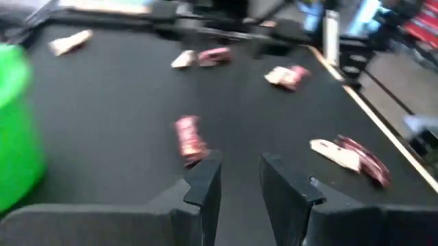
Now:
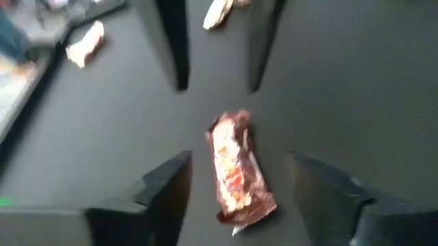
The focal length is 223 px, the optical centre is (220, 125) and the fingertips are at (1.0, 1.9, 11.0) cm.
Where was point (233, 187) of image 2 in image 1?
[191, 144]
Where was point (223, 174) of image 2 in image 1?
[186, 138]
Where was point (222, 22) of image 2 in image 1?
[185, 67]
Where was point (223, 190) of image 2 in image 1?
[184, 144]
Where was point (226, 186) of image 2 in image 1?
[186, 143]
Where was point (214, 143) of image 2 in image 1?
[180, 125]
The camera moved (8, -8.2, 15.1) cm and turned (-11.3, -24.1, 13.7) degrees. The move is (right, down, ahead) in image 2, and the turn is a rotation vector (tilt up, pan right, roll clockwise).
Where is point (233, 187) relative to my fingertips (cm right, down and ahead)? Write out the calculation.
Same point in image 1: (191, 144)
Lens distortion: small
With the camera's turn undone = (191, 144) rotated by (11.3, 24.1, -13.7) degrees = (286, 94)
Disparity in y = 94 - 187 = -93 px
Pixels from centre = 94 - 125 = -31 px
Depth = (focal length * move down - pixels from centre * move ahead) / disparity = (223 * (-8.2) - (-31) * 15.1) / (-93) = (-1828.6 - (-468.1)) / (-93) = -1360.5 / (-93) = 14.6 cm
Right of the camera = (x - centre x) * depth / focal length = (233 - 220) * 14.6 / 223 = 0.9 cm
Down from the camera = (y - centre y) * depth / focal length = (187 - 125) * 14.6 / 223 = 4.1 cm
From the fingertips = (right, down, depth) - fingertips = (0.9, 4.1, 14.6) - (1.0, 1.9, 11.0) = (-0.1, 2.2, 3.6) cm
Between the fingers? no
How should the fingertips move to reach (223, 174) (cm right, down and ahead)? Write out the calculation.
Same point in image 1: (186, 138)
Lens distortion: small
With the camera's turn undone = (186, 138) rotated by (11.3, 24.1, -13.7) degrees = (280, 90)
Disparity in y = 90 - 174 = -84 px
Pixels from centre = 90 - 125 = -35 px
Depth = (focal length * move down - pixels from centre * move ahead) / disparity = (223 * (-8.2) - (-35) * 15.1) / (-84) = (-1828.6 - (-528.5)) / (-84) = -1300.1 / (-84) = 15.5 cm
Right of the camera = (x - centre x) * depth / focal length = (223 - 220) * 15.5 / 223 = 0.2 cm
Down from the camera = (y - centre y) * depth / focal length = (174 - 125) * 15.5 / 223 = 3.4 cm
From the fingertips = (right, down, depth) - fingertips = (0.2, 3.4, 15.5) - (1.0, 1.9, 11.0) = (-0.8, 1.5, 4.5) cm
Between the fingers? no
